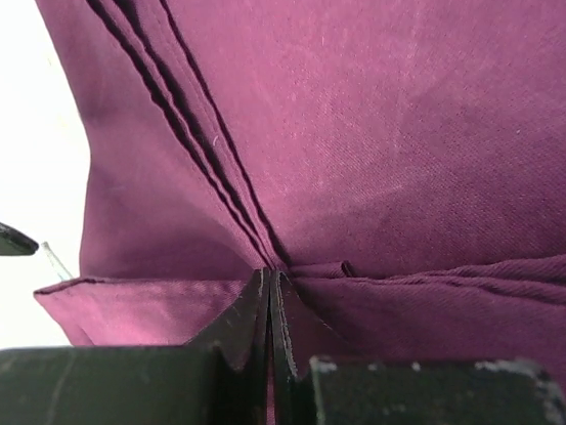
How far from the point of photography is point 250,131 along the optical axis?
0.128 metres

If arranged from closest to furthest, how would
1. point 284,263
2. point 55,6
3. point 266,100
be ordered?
point 266,100 < point 284,263 < point 55,6

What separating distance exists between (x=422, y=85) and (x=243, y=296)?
0.069 meters

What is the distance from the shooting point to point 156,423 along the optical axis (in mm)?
29

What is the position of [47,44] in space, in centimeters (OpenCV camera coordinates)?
(-13.6, -9.7, 23.0)

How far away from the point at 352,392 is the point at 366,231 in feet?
0.265

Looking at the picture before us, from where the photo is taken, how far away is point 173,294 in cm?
15.9

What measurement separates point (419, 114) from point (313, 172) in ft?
0.122

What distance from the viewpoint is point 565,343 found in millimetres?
78

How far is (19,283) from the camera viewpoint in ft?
2.542

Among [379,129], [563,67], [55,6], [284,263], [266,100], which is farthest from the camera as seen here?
[55,6]

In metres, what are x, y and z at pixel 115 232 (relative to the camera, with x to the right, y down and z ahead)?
(-0.093, 0.011, 0.220)

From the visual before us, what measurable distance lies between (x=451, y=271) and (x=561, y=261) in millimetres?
23

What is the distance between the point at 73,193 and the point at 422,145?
0.356 m

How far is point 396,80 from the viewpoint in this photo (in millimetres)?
84

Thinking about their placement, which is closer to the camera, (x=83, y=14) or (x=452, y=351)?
(x=452, y=351)

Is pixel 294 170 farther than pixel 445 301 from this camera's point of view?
Yes

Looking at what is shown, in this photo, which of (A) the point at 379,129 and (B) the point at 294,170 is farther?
(B) the point at 294,170

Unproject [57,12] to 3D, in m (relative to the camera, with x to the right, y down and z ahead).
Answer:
(-0.093, -0.082, 0.166)

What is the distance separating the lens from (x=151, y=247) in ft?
0.663

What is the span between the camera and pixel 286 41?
0.333 ft

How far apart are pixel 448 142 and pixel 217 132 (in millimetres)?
81

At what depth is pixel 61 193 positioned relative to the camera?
0.407m
